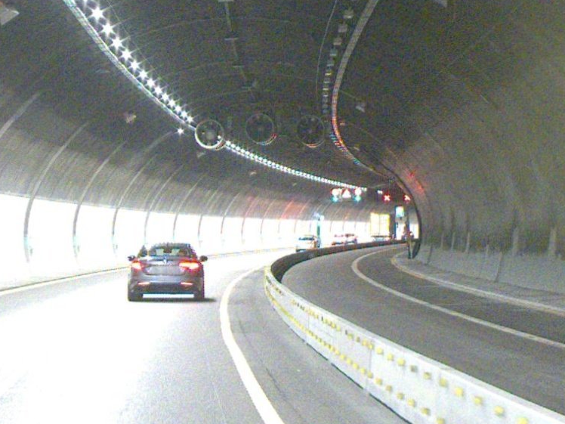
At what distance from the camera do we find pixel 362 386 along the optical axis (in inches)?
1043

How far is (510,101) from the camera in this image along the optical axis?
70.0m

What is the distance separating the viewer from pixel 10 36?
5965cm

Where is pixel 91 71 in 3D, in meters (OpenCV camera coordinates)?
(-5.86, -4.28, 79.38)

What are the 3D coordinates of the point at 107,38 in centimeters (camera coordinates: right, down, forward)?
(-500, -492, 7418)

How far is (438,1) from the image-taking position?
62799mm

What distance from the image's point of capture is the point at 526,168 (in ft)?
258

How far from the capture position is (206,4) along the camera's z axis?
73.9m

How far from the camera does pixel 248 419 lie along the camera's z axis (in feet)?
71.1

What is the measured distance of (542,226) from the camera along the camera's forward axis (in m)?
77.1

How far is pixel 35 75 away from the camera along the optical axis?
230ft

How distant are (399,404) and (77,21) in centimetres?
4260

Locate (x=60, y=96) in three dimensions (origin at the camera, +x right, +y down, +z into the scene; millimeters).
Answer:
(-6840, -3534, 79598)
